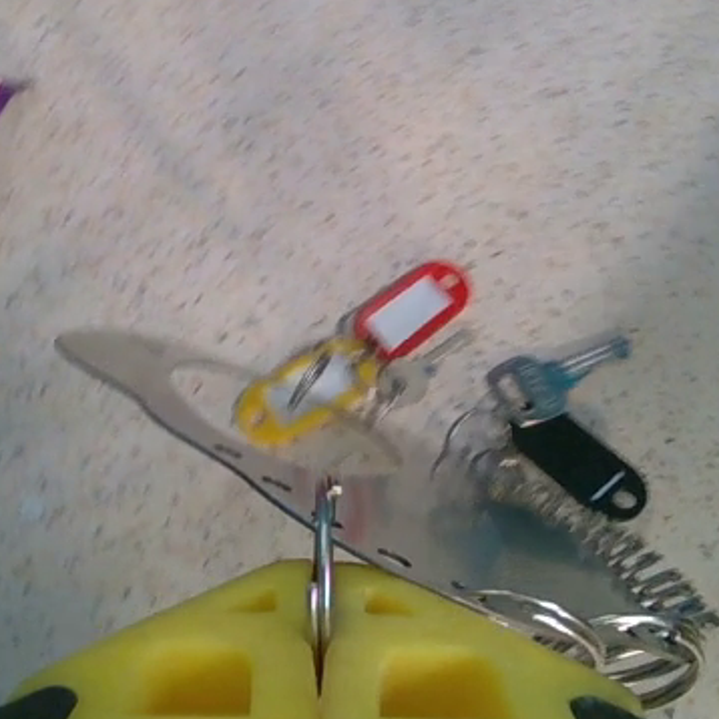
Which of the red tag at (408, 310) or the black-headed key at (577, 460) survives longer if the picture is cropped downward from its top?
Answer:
the black-headed key
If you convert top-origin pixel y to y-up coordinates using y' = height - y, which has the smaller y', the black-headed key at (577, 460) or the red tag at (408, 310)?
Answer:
the black-headed key
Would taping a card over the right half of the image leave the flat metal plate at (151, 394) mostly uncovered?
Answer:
yes
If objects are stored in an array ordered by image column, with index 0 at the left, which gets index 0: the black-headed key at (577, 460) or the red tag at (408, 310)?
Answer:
the red tag
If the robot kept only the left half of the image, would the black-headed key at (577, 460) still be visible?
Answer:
no
